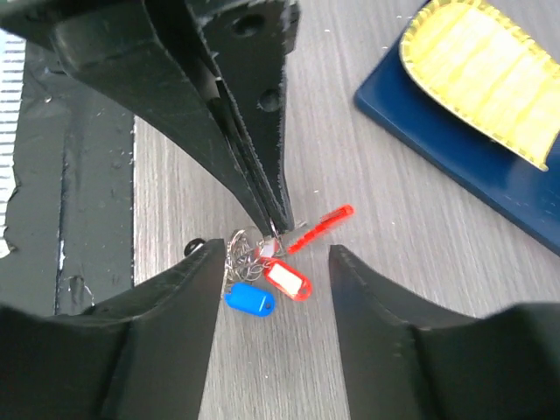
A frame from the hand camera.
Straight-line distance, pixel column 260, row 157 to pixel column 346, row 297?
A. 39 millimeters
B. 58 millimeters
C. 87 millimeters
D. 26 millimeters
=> B
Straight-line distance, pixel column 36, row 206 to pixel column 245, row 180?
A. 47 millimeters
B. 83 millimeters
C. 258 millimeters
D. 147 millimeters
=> C
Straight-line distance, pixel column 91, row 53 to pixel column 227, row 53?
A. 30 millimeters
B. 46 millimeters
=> A
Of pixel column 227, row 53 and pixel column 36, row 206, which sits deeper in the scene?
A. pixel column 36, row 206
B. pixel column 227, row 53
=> A
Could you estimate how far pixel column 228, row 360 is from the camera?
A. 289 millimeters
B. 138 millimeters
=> A
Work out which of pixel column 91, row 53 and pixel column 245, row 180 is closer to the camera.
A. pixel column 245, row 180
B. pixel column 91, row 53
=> B
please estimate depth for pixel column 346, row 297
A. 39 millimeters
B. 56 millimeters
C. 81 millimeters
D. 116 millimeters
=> D
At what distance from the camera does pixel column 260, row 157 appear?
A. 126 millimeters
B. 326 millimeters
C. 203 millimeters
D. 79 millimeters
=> A
